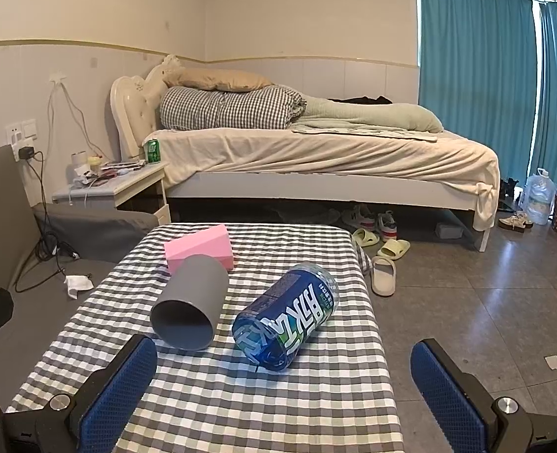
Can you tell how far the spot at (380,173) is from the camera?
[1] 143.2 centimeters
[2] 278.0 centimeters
1

